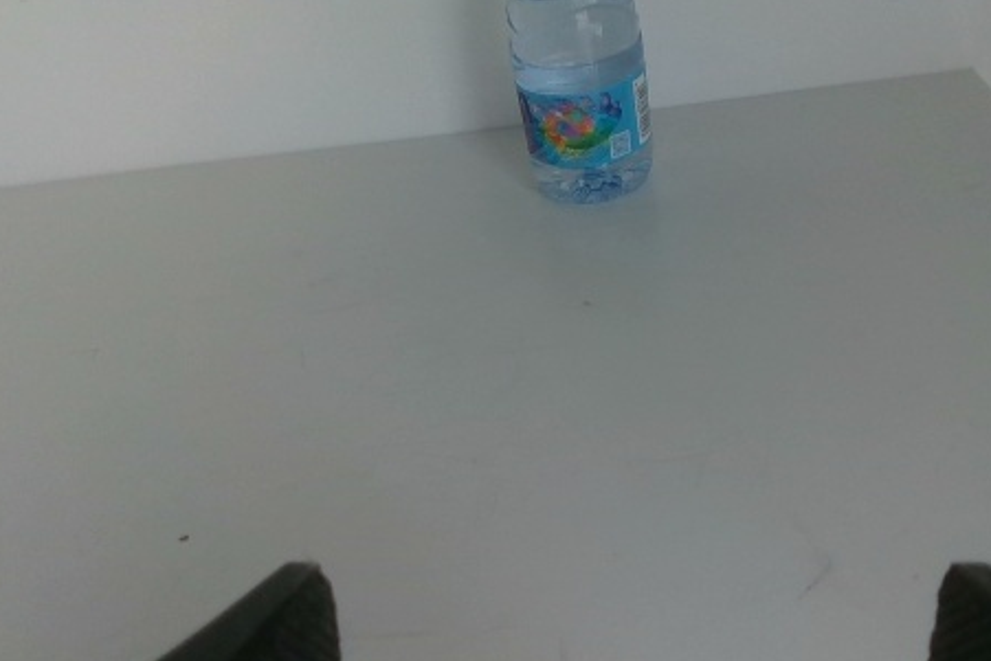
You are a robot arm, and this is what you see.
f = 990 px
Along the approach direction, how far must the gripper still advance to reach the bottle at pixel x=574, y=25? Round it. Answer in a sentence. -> Only counting the approach direction, the bottle at pixel x=574, y=25 is forward of the fingertip plane by 16 inches.
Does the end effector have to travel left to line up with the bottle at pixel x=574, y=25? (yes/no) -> Yes
